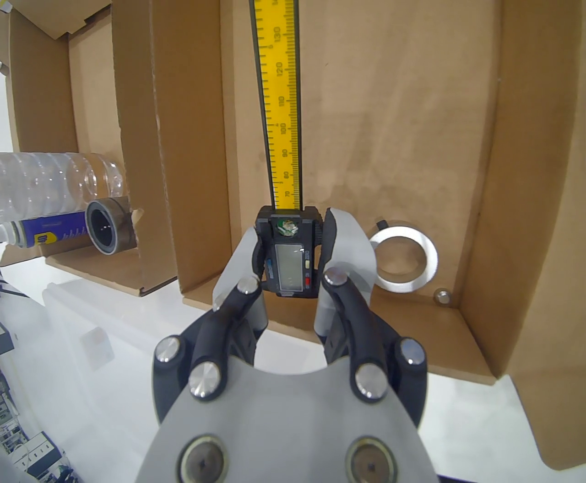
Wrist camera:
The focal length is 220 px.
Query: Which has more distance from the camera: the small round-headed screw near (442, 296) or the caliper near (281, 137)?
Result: the small round-headed screw
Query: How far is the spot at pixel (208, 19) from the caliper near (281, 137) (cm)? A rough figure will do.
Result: 16 centimeters
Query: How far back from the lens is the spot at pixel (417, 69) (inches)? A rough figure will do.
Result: 5 inches
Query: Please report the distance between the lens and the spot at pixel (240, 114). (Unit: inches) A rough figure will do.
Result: 7 inches
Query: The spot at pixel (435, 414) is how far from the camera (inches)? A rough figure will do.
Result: 7 inches
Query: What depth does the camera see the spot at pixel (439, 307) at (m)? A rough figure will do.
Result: 0.16 meters
